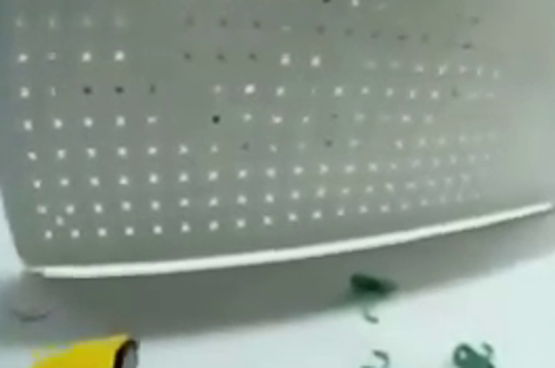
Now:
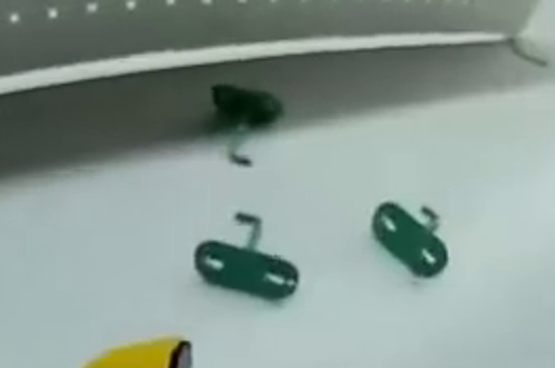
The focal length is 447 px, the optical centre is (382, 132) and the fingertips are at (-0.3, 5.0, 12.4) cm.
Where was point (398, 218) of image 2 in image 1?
[468, 352]
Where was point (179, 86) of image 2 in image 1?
[323, 272]
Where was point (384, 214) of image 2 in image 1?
[460, 350]
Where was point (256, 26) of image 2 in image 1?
[374, 225]
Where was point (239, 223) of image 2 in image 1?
[376, 357]
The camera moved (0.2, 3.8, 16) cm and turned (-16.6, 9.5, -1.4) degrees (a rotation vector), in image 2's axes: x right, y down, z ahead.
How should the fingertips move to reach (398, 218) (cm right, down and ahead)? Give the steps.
In image 1: (468, 352)
Lens distortion: too large to triangulate
Depth by eye ≈ 21.7 cm
Right of the camera = (x − centre x) × depth / focal length = (398 − 382) × 21.7 / 447 = 0.8 cm
Down from the camera = (y − centre y) × depth / focal length = (218 − 132) × 21.7 / 447 = 4.2 cm
Offset = (right, down, depth) − fingertips = (0.8, 4.2, 21.7) − (-0.3, 5.0, 12.4) = (1.1, -0.8, 9.3) cm
Between the fingers? no
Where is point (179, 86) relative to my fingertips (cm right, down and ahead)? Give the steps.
In image 1: (323, 272)
Lens distortion: too large to triangulate
Depth by eye ≈ 26.9 cm
Right of the camera ≈ -13.2 cm
Down from the camera ≈ -3.0 cm
Offset = (right, down, depth) − fingertips = (-13.2, -3.0, 26.9) − (-0.3, 5.0, 12.4) = (-12.9, -8.0, 14.5) cm
Between the fingers? no
